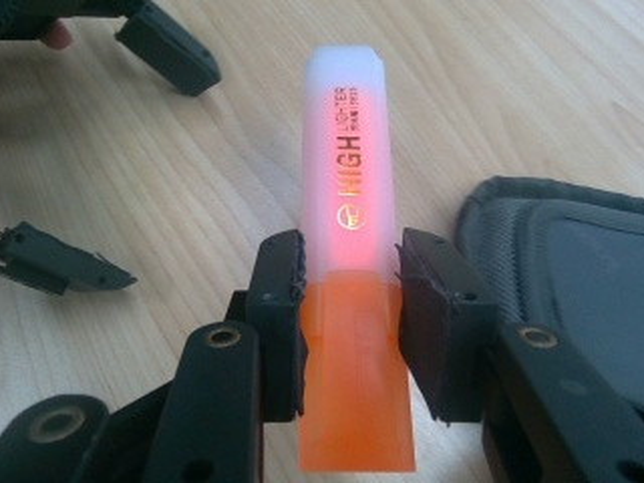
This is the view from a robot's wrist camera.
Depth to the pencil case at 612,272, please. Answer: 15.5 cm
How far does the orange highlighter at 347,172 lie from the point of view of this shot? Answer: 9.6 cm
Would you say the point at 518,302 or the point at 35,75 is farther from the camera? Answer: the point at 35,75
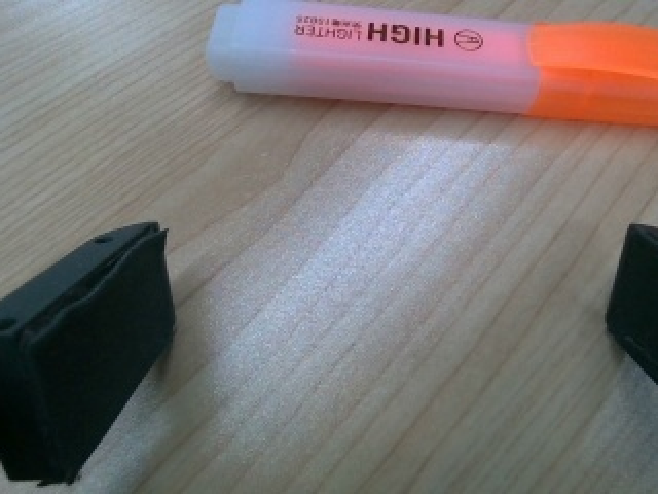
Depth to the point at 566,270, please. Answer: 9.6 cm
How far does the point at 167,36 lie from the point of view of this shot? Answer: 12.8 cm
Would you say the point at 44,437 or the orange highlighter at 451,62 is farther from the camera? Answer: the orange highlighter at 451,62
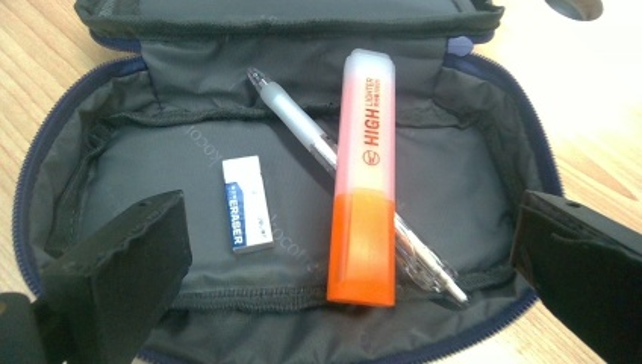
Depth to the frosted cap at 365,182, please. Answer: 13.2 cm
How far does the blue-printed sleeve at 247,203 lie from the point of view of this shot? Answer: 14.6 cm
Would you say the point at 365,109 or the point at 297,326 is farther from the camera? Answer: the point at 365,109
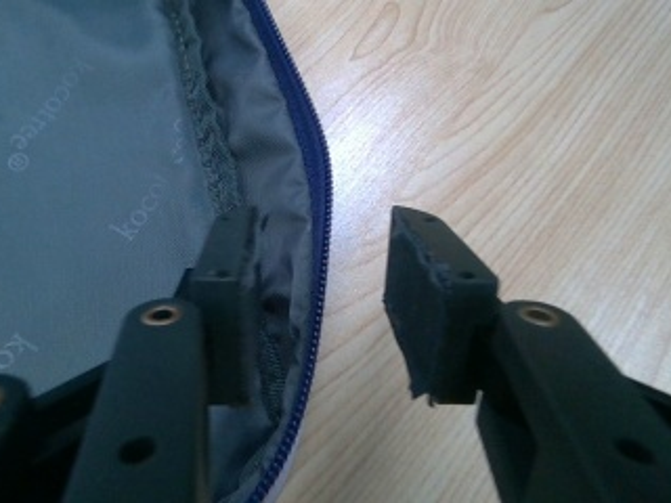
Depth to the open pouch at 59,210, please. Answer: 13.6 cm
How far does the point at 189,154 lie from the point of view of this shot? Answer: 14.4 cm
Would you say the point at 244,430 or the point at 32,53 is farther from the camera? Answer: the point at 32,53
